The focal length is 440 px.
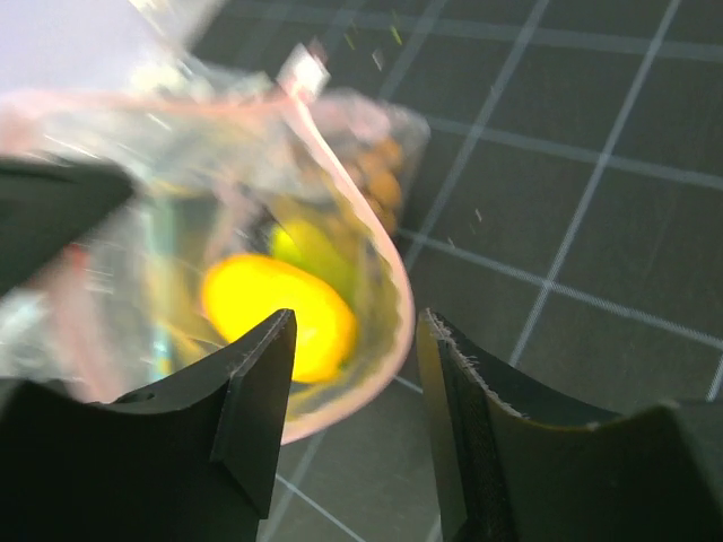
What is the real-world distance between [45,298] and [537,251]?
0.980ft

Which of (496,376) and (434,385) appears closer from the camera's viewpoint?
(496,376)

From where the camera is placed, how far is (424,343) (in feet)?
0.471

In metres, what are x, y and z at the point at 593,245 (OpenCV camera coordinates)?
(0.165, -0.018, 0.315)

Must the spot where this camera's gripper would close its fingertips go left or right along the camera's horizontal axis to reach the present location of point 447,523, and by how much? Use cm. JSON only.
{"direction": "right", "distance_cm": 2.3}

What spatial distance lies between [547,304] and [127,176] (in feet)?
0.895

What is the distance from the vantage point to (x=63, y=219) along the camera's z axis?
133 mm

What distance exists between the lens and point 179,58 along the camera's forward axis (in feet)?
1.912

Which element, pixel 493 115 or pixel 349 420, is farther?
pixel 493 115

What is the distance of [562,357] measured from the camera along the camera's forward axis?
0.296m

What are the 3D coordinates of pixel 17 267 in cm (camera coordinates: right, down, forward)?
(-10.1, -0.1, 12.8)

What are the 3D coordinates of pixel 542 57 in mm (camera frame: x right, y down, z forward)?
(159, -189, 388)

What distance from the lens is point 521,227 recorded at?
33.9cm

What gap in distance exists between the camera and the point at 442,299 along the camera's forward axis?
1.118 ft

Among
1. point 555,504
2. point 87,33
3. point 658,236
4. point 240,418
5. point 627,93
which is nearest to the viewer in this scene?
point 555,504

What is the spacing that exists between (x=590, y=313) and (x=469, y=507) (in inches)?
10.07

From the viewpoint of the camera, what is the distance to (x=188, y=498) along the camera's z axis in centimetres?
6.5

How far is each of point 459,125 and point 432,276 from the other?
143 mm

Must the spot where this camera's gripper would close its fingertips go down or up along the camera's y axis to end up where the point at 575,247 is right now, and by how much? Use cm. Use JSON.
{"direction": "up", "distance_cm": 3.4}

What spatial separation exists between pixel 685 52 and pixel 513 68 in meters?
0.128

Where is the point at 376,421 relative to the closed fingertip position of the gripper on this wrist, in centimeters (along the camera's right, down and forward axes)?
(1.3, 9.4, 17.6)

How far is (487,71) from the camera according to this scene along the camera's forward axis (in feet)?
1.323

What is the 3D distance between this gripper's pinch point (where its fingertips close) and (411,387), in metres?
0.192

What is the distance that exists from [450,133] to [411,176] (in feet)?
0.170

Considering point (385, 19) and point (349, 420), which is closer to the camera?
point (349, 420)

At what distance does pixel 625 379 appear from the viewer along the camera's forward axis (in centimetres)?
27.8

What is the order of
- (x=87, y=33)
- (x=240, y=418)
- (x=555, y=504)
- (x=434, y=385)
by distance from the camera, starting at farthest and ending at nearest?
(x=87, y=33) → (x=434, y=385) → (x=240, y=418) → (x=555, y=504)
